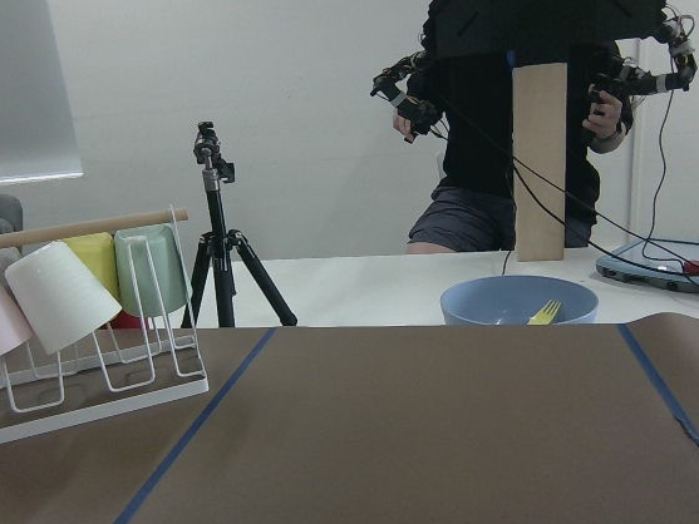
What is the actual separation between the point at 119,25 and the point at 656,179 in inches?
90.83

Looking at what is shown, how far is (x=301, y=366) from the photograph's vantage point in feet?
1.984

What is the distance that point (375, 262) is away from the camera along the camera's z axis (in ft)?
4.345

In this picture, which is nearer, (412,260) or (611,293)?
(611,293)

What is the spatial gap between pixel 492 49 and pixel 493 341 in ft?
2.370

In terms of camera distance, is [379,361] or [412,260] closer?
[379,361]

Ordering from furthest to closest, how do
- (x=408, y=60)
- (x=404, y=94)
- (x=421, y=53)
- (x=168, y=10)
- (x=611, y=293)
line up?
(x=168, y=10) > (x=404, y=94) > (x=408, y=60) > (x=421, y=53) > (x=611, y=293)

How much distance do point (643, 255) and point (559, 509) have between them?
851 mm

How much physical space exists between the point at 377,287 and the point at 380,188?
143.5cm

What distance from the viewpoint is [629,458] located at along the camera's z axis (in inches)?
16.38

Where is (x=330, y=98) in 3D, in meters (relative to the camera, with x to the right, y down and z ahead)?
(-0.079, -0.686, 2.455)

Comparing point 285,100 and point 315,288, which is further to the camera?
point 285,100

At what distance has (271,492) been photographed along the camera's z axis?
414mm

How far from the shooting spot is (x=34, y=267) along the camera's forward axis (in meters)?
0.497

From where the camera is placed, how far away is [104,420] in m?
0.534

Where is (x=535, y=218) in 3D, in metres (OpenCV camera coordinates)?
(0.379, -0.088, 1.199)

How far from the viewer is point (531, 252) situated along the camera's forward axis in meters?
1.223

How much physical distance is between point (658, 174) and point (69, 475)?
2433 millimetres

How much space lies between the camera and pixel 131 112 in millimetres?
2580

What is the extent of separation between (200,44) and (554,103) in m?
1.774

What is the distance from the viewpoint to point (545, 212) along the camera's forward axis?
119.2 cm

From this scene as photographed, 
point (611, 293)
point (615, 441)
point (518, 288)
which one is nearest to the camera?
point (615, 441)

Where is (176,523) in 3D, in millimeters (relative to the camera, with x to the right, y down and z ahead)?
(-117, 178, 391)
